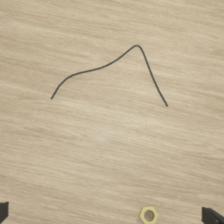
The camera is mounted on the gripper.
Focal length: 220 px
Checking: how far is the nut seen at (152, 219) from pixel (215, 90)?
268 mm
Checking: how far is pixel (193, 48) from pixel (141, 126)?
206 mm
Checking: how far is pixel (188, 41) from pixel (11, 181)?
436 mm
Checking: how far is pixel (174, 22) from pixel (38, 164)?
401 mm
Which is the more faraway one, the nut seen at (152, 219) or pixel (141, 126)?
Pixel (141, 126)
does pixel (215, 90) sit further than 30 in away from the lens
No
